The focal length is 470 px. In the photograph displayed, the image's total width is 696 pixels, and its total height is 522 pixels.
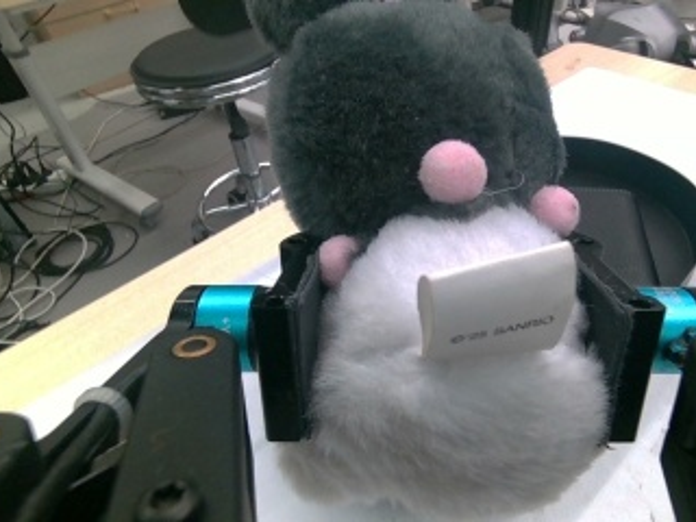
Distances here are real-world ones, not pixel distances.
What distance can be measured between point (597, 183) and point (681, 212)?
63mm

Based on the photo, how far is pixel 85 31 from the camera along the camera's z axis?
4.740 ft

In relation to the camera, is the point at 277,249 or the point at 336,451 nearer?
the point at 336,451

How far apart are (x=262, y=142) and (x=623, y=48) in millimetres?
1401

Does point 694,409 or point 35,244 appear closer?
point 694,409

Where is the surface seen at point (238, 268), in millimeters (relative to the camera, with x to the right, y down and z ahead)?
(-74, 5, 331)

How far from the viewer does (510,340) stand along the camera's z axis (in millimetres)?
78

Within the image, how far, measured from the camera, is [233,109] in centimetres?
98.1

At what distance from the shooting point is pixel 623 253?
0.273m

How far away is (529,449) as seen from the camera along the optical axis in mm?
77

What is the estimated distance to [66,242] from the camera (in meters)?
1.408

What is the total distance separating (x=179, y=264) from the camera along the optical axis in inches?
14.04

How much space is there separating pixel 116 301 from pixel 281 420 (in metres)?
0.287

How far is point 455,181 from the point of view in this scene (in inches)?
3.43

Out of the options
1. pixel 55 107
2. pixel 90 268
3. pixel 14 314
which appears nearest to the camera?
pixel 14 314

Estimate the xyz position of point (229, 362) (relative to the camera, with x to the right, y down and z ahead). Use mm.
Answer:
(-17, 15, 71)

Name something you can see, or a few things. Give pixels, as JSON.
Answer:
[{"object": "grey plush toy", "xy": [423, 218]}]

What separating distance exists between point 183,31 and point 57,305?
72.8 cm
